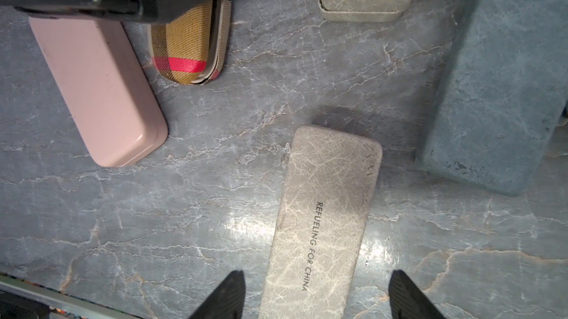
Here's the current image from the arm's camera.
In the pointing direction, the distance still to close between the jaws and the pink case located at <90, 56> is 6.0 inches.
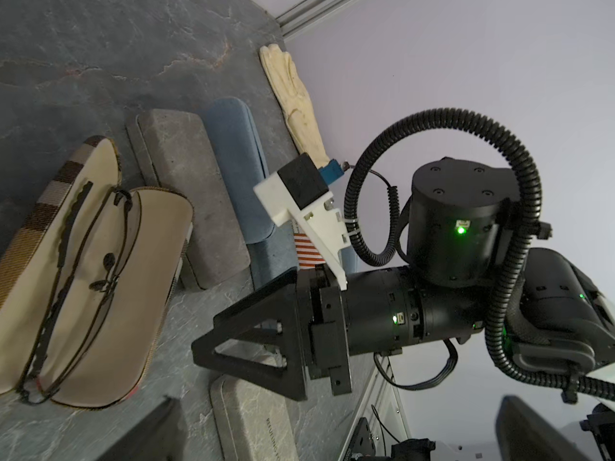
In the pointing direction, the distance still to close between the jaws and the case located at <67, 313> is 3.5 inches.
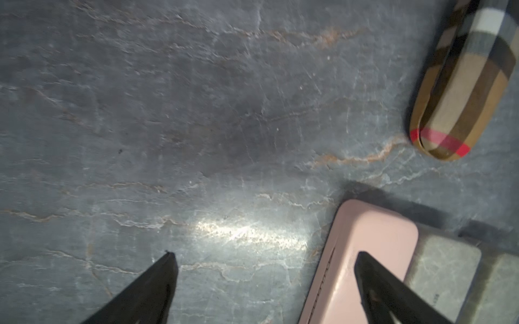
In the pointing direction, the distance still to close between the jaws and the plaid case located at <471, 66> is 3.8 inches.
